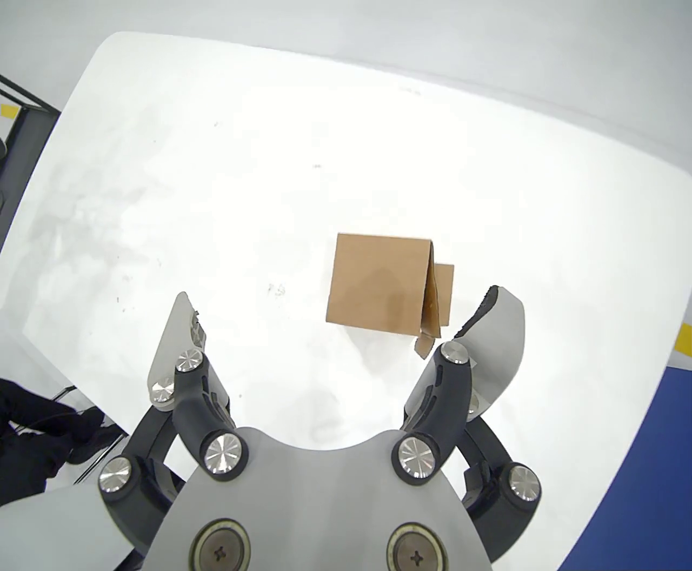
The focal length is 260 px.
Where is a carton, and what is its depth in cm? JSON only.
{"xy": [379, 281], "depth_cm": 21.7}
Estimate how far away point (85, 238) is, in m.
0.410
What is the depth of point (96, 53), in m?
0.468
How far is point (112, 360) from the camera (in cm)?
36.8
